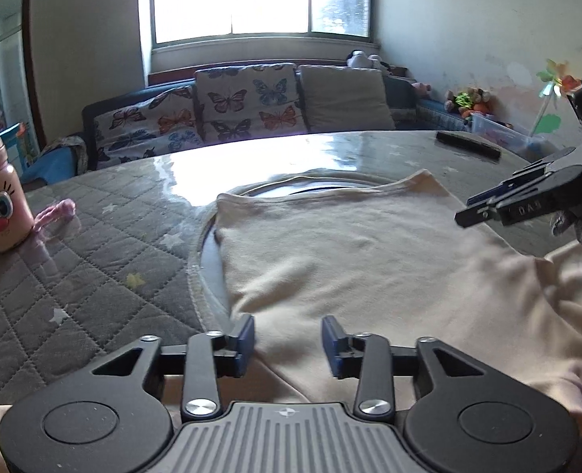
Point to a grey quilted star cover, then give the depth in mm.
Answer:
[65,248], 267 mm

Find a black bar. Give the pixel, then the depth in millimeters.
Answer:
(468, 144), 569 millimeters

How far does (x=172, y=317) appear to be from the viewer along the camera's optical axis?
0.200 meters

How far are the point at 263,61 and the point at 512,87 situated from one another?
1853 millimetres

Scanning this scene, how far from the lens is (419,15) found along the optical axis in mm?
1810

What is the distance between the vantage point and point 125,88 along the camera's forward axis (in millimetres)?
1513

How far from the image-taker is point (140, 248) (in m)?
0.269

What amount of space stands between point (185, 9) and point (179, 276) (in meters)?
2.733

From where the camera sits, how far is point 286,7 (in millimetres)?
2158

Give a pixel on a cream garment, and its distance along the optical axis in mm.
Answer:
[346, 248], 268 mm

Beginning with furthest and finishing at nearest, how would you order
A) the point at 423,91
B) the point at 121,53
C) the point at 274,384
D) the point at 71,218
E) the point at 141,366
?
the point at 423,91 → the point at 121,53 → the point at 71,218 → the point at 274,384 → the point at 141,366

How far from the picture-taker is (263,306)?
0.204 meters

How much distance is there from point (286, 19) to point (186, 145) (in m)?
1.790

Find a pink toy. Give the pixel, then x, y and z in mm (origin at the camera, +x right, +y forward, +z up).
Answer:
(57, 212), at (-308, 304, 36)

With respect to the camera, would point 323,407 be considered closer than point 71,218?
Yes

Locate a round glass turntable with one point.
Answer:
[206,256]

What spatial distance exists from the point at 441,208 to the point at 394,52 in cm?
272.5

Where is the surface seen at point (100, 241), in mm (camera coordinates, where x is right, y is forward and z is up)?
(-209, 279, -3)

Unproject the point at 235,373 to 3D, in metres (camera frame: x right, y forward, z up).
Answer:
(-0.020, 0.097, -0.049)

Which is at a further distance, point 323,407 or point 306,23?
point 306,23

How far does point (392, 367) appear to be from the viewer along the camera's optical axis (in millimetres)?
78

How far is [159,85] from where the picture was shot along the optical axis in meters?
1.565
